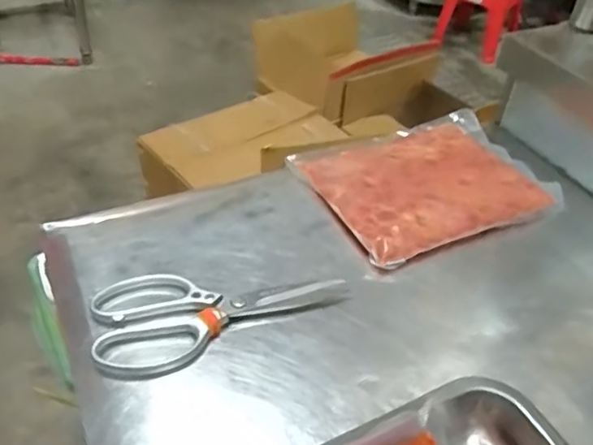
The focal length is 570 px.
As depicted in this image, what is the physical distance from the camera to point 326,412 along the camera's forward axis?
0.44 meters

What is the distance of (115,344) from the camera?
1.547 ft

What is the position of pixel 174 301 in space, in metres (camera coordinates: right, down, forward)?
(-0.108, 0.070, 0.504)

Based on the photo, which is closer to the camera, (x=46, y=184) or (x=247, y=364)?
(x=247, y=364)

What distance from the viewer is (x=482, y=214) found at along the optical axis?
0.61 metres

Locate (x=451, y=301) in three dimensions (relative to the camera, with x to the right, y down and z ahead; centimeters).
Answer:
(14.8, 7.6, 54.6)

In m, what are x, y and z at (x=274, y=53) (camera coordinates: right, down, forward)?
(-0.079, -0.600, 2.017)

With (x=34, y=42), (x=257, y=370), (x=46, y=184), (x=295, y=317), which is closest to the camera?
(x=257, y=370)

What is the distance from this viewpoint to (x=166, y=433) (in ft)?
1.40

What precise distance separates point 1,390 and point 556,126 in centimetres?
117.9

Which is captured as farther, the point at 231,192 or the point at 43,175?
the point at 43,175

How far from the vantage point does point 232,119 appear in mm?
1555

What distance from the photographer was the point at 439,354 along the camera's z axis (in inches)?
19.25

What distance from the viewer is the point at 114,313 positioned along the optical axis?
0.49m

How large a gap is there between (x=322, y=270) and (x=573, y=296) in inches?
9.61

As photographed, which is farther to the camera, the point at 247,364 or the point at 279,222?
the point at 279,222

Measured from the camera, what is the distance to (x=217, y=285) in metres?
0.54

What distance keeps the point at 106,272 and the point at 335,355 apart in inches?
9.02

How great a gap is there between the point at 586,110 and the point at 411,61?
107.5cm

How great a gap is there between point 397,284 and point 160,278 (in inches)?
8.98

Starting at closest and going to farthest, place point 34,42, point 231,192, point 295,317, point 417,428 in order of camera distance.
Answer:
point 417,428
point 295,317
point 231,192
point 34,42

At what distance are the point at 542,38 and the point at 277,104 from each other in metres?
0.94

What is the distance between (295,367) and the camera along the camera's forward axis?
479 mm
